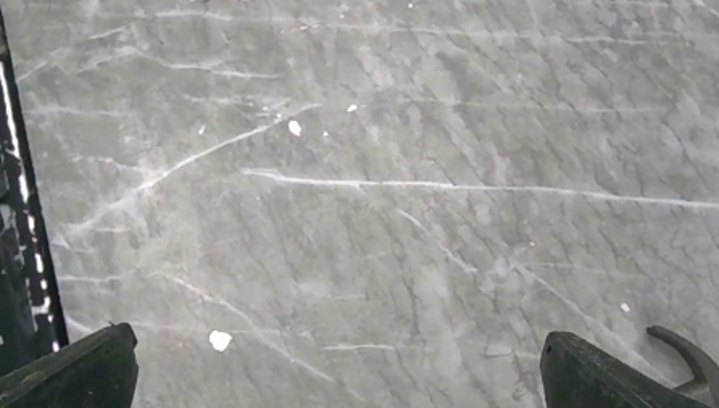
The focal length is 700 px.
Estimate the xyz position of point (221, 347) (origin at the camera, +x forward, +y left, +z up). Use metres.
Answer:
(0.320, 0.064, -0.067)

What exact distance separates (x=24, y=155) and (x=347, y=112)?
0.545 feet

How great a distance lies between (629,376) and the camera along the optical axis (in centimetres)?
11.1

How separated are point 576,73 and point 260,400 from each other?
0.209m

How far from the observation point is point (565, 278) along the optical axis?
12.10 inches

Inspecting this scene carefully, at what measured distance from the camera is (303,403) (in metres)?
0.309

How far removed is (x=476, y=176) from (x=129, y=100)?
0.580 feet

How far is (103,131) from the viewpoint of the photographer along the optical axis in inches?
13.95

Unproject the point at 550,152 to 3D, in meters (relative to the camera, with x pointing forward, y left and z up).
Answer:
(0.322, -0.087, 0.023)

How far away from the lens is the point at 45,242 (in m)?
0.344

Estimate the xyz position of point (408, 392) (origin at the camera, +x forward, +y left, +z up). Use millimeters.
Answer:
(304, -22, -83)

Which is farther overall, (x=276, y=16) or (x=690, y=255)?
(x=276, y=16)

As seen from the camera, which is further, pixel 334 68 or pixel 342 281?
pixel 334 68

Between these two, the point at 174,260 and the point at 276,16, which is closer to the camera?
the point at 174,260

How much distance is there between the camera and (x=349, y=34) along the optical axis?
349mm

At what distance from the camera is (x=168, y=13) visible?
0.365m

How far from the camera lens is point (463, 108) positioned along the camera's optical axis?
0.332 m

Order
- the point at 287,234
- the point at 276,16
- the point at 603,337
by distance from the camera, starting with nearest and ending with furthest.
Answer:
the point at 603,337 → the point at 287,234 → the point at 276,16

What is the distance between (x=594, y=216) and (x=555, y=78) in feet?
0.222

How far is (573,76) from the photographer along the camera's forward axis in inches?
12.96

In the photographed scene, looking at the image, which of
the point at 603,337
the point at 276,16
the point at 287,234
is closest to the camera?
the point at 603,337

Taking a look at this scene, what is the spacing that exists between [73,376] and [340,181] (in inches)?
8.73

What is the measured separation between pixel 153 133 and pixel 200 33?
56mm
